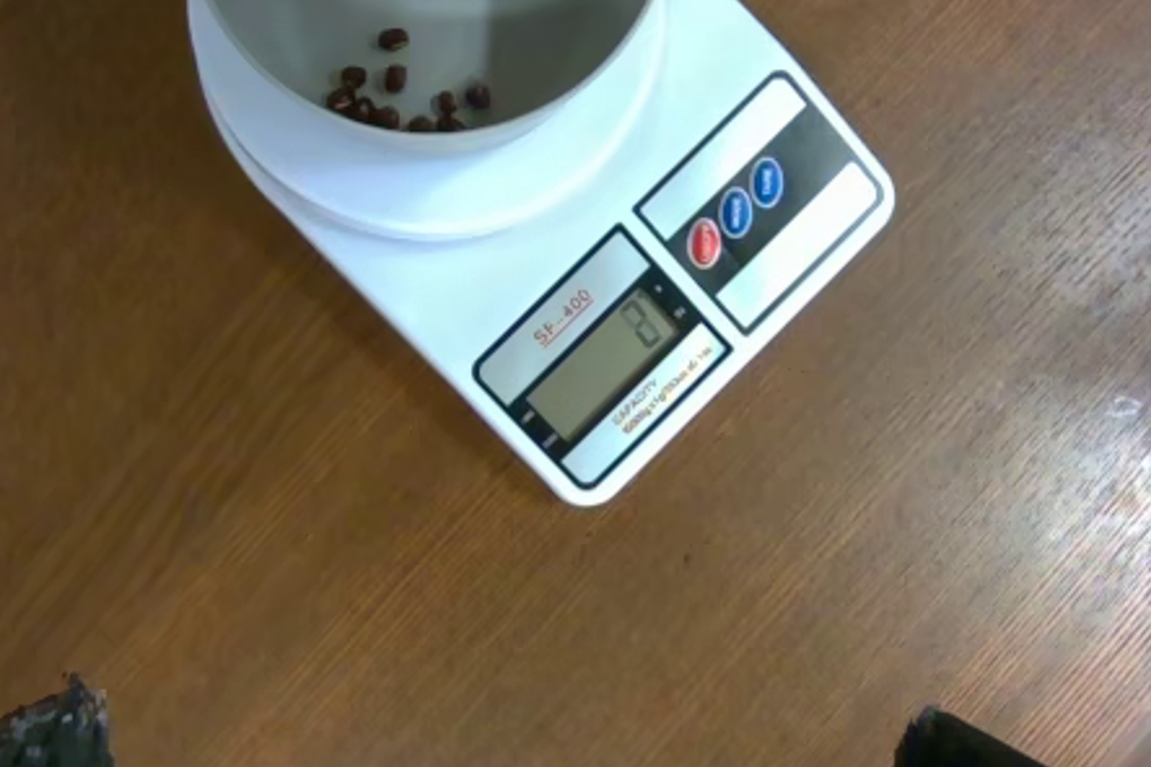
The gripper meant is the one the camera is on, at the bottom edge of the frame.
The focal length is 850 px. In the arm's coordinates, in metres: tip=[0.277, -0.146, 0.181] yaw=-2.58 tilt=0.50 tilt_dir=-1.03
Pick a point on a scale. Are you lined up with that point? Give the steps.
Scale: pixel (592, 260)
Spot straight below the gripper: (505, 573)
Offset right in the image ≈ 0.028 m
Offset up in the image ≈ 0.102 m
Image right, in the arm's axes = (cos(yaw), sin(yaw)) = (cos(-2.58), sin(-2.58)) = (-0.846, -0.533)
Image up, in the arm's axes = (-sin(yaw), cos(yaw)) = (0.533, -0.846)
Move = offset right × image right + offset up × image up = 0.028 × (-0.846, -0.533) + 0.102 × (0.533, -0.846) = (0.031, -0.101) m
Goal = tip + move = (0.277, -0.146) + (0.031, -0.101) = (0.308, -0.247) m
Length of the move = √(0.031² + (-0.101)²) = 0.106 m
Lined up (within 0.02 m)? 0.106 ≥ 0.02, so no
